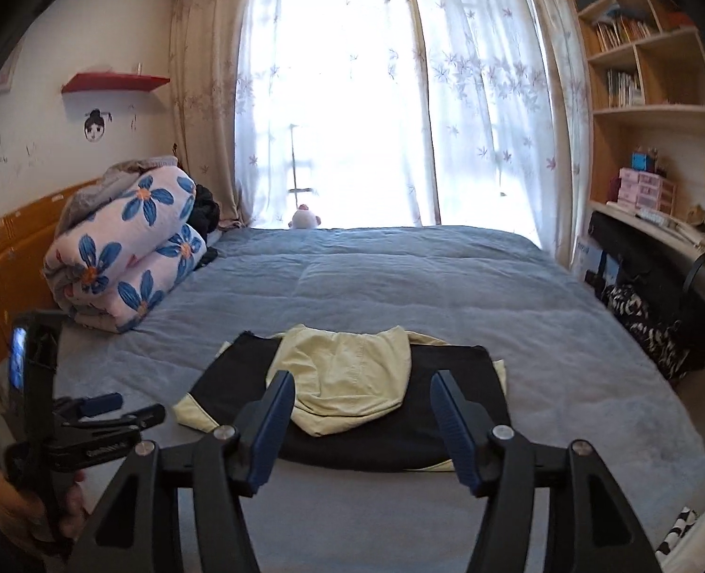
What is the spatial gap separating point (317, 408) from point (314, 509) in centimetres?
16.2

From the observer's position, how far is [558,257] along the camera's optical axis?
1.209m

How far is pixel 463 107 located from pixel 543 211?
637 millimetres

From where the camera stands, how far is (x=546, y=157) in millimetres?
1048

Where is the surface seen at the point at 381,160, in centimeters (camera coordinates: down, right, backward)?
(-63.3, 13.9, -135.1)

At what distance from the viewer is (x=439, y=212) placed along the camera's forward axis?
1380 mm

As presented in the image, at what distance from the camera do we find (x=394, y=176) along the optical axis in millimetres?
1366

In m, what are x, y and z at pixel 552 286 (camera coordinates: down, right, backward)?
(-0.008, 0.647, -0.774)

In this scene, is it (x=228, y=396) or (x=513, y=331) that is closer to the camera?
(x=228, y=396)

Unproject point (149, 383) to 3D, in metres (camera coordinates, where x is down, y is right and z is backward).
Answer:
(0.208, -0.455, -0.500)

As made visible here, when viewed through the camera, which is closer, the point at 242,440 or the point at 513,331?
the point at 242,440

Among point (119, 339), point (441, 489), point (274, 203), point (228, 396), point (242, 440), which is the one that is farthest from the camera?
point (274, 203)

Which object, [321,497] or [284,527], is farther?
[321,497]

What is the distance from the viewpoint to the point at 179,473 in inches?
2.40

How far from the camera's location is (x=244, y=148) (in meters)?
1.380

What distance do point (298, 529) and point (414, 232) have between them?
49.18 inches

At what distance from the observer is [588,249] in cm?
107.9

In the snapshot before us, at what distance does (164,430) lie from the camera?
391 millimetres

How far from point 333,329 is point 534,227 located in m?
1.176

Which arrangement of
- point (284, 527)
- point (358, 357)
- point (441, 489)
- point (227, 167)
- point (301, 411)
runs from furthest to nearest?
1. point (227, 167)
2. point (358, 357)
3. point (301, 411)
4. point (441, 489)
5. point (284, 527)

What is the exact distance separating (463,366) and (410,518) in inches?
12.09

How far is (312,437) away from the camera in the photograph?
0.392 metres

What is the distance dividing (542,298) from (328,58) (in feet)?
4.735
